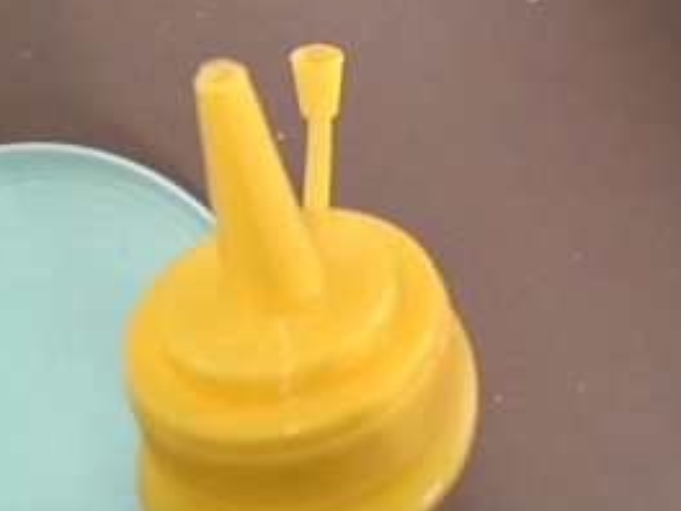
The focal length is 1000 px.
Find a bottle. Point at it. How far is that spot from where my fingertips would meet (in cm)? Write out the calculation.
Where the fingertips would meet: at (342, 491), depth ≈ 16.4 cm
Bottle: at (297, 396), depth ≈ 10.4 cm
Ahead = object depth - fingertip depth = 10.4 - 16.4 = -6.0 cm
Right of the fingertips ≈ -0.1 cm
Down from the fingertips ≈ -3.2 cm
Distance = sqrt(ahead^2 + right^2 + down^2) = sqrt((-6.0)^2 + (-0.1)^2 + (-3.2)^2) = 6.8 cm
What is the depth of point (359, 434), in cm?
10.4
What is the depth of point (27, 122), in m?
0.423
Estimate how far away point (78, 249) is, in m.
0.417
